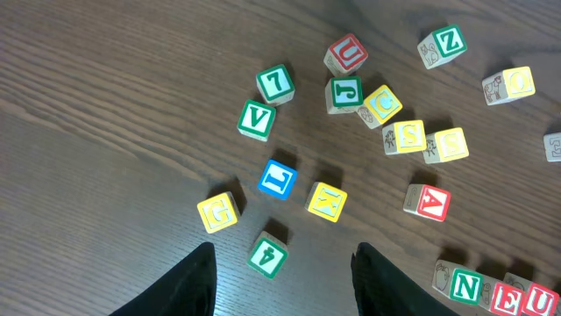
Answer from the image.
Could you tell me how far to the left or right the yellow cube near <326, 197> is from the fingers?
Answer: 4.2 centimetres to the right
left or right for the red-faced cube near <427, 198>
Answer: Right
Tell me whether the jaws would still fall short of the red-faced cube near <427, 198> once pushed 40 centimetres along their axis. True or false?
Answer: False
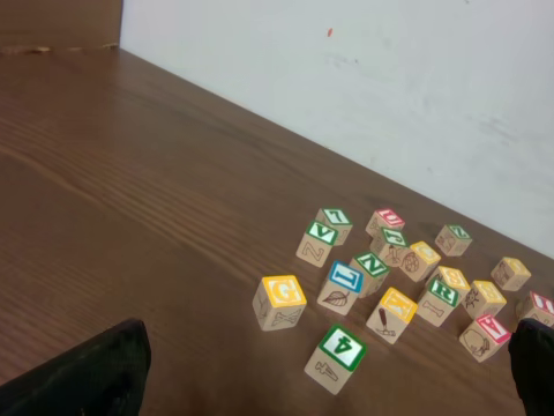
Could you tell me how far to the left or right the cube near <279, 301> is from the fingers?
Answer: 3.5 centimetres to the left
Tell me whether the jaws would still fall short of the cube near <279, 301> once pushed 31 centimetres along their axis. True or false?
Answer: False
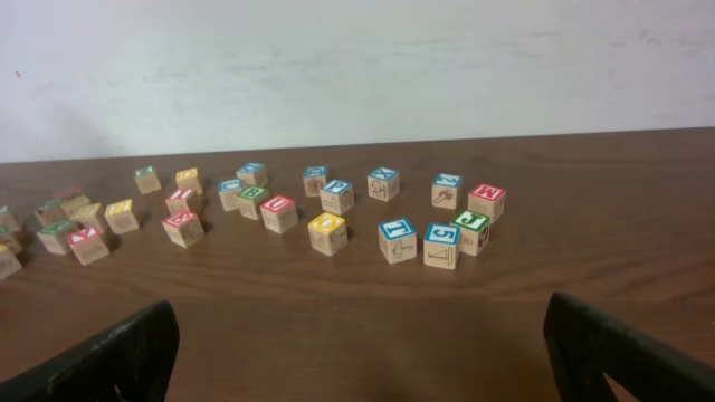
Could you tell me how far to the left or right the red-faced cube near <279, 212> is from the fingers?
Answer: 8.6 centimetres to the left
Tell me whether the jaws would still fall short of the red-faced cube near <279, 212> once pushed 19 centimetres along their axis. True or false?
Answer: True
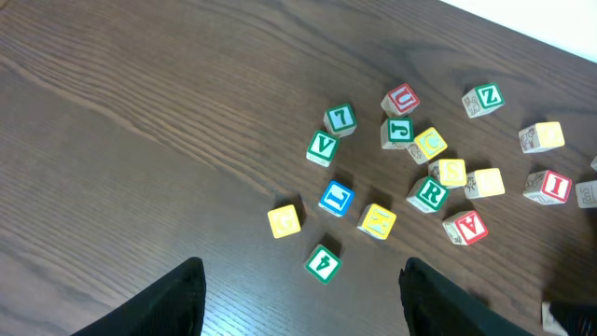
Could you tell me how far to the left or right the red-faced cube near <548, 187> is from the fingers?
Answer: 28.3 centimetres to the right
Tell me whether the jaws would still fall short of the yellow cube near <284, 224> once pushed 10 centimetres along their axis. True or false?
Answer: True
